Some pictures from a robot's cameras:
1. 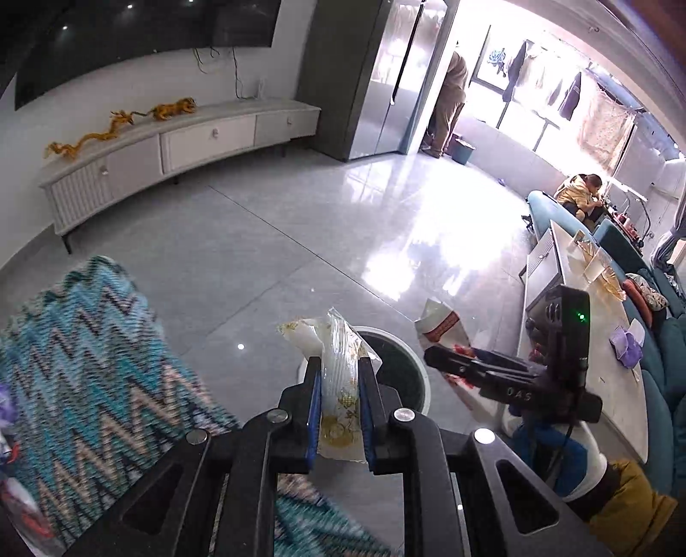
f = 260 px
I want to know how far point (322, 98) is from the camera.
148.0 centimetres
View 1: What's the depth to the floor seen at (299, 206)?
121.8 centimetres
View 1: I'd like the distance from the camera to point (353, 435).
10.5 centimetres
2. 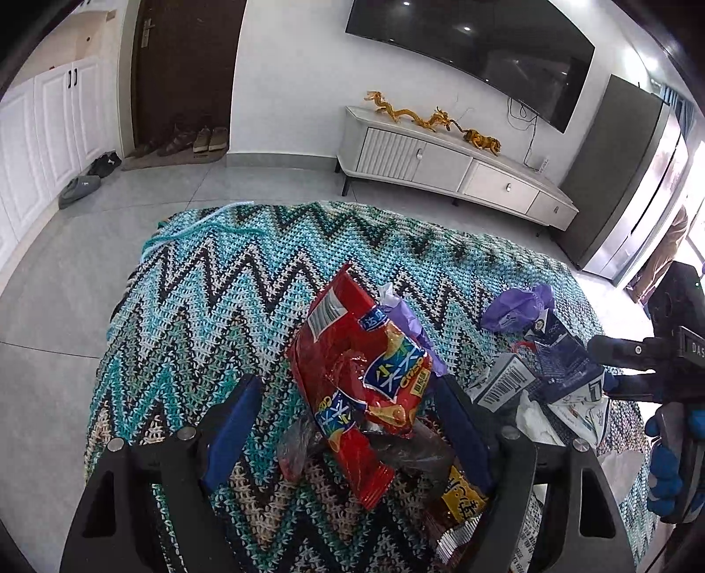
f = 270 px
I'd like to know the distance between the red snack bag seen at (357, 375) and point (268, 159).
148.3 centimetres
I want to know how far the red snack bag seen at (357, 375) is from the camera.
10.4 centimetres
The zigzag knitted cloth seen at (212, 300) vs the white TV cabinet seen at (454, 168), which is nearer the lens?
the zigzag knitted cloth
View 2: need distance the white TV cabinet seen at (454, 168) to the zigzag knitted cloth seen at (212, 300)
135.1 centimetres
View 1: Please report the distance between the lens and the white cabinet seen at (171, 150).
93.6 centimetres
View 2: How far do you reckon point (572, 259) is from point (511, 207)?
77.5 centimetres
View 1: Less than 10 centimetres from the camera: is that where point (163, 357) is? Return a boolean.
false
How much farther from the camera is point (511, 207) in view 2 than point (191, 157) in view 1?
31.4 centimetres
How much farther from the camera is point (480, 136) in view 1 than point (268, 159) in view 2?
140.4 centimetres
